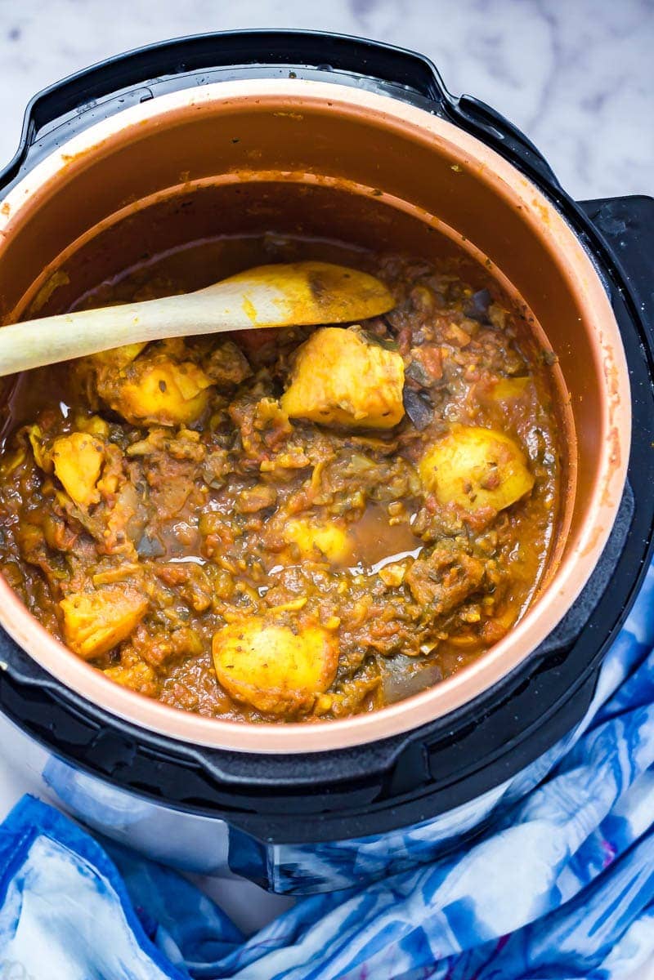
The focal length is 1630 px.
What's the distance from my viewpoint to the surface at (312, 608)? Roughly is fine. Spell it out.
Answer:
twenty-four inches
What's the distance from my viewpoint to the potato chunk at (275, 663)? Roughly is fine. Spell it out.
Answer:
twenty-three inches
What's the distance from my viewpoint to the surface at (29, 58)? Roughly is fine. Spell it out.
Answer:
twenty-eight inches
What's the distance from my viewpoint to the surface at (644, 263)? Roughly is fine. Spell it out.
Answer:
twenty-four inches
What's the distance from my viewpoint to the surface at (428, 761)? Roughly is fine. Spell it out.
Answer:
twenty-one inches
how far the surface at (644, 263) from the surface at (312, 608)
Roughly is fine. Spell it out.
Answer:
seven inches
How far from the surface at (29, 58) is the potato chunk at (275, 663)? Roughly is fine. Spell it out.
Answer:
twelve inches
